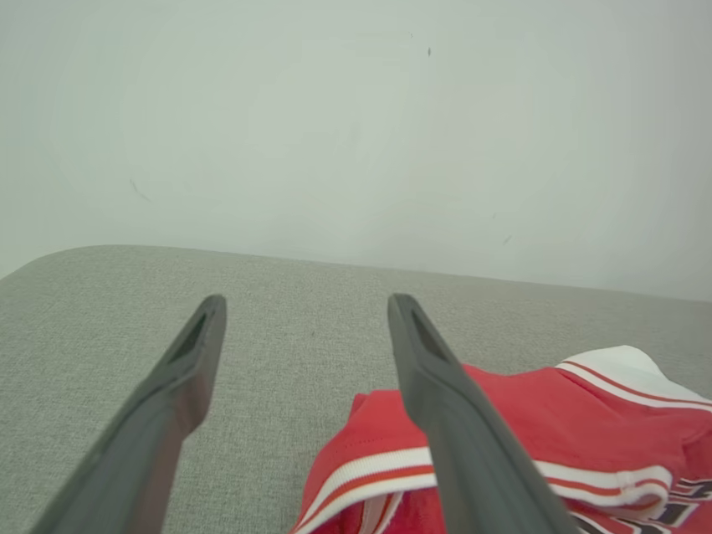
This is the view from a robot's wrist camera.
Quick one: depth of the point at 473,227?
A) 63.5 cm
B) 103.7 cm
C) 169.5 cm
A
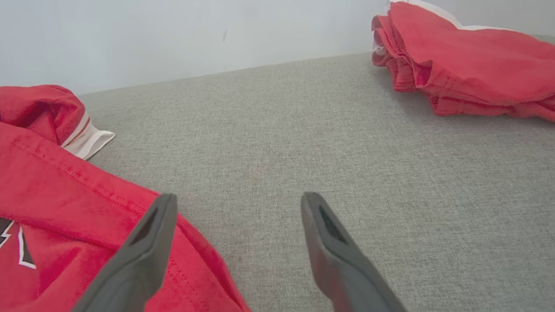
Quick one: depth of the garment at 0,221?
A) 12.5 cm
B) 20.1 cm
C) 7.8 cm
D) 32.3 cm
B
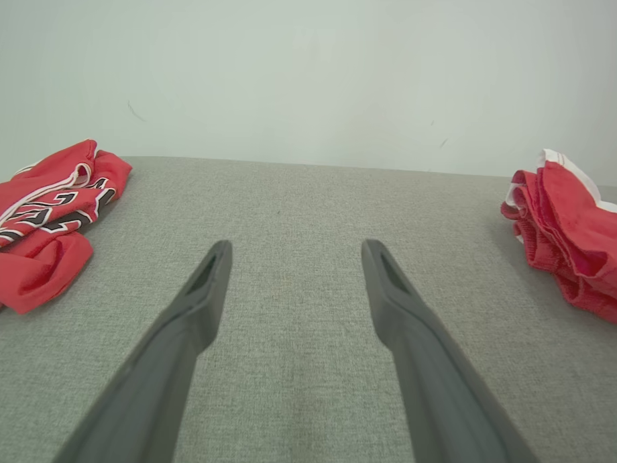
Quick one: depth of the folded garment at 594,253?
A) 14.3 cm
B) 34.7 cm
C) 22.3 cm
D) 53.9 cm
C
